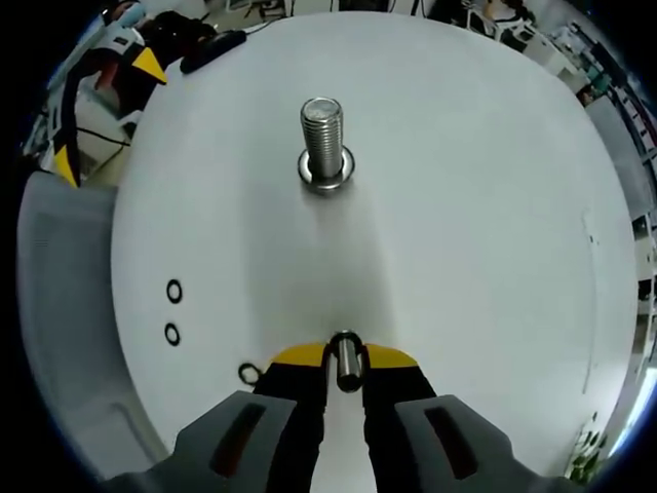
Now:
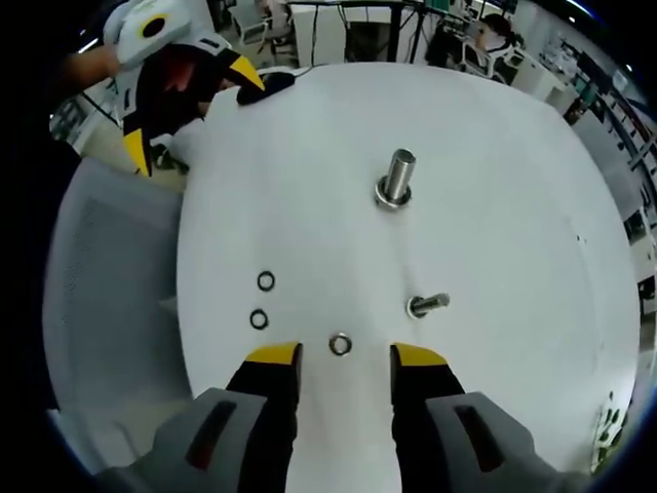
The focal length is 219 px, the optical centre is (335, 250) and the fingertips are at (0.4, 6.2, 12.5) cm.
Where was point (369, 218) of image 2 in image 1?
[293, 207]
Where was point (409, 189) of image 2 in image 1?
[345, 162]
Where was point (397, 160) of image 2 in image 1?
[308, 123]
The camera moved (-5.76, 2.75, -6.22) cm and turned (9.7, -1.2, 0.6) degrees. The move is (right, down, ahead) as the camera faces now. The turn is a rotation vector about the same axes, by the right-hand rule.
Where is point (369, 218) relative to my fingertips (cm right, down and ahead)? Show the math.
In image 1: (293, 207)
Lens distortion: small
With the camera's turn undone = (293, 207) rotated by (-9.7, 1.2, -0.6) degrees = (298, 245)
Parallax in x = 298 - 369 = -71 px
Pixels from centre = 298 - 335 = -37 px
Depth = (focal length * move right - pixels from centre * move ahead) / parallax = (219 * (-5.76) - (-37) * (-6.22)) / (-71) = (-1261.44 - 230.14) / (-71) = -1491.58 / (-71) = 21.0 cm
Right of the camera = (x - centre x) * depth / focal length = (369 - 335) * 21.0 / 219 = 3.3 cm
Down from the camera = (y - centre y) * depth / focal length = (218 - 250) * 21.0 / 219 = -3.1 cm
Offset = (right, down, depth) - fingertips = (3.3, -3.1, 21.0) - (0.4, 6.2, 12.5) = (2.9, -9.3, 8.5) cm
Would the fingertips close on that exact spot? no
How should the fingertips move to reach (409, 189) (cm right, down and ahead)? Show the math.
In image 1: (345, 162)
Lens distortion: too large to triangulate
Estimated depth ~ 19.7 cm
Right of the camera ~ 7.1 cm
Down from the camera ~ -5.9 cm
Offset = (right, down, depth) - fingertips = (7.1, -5.9, 19.7) - (0.4, 6.2, 12.5) = (6.7, -12.1, 7.2) cm
Would the fingertips close on that exact spot? no
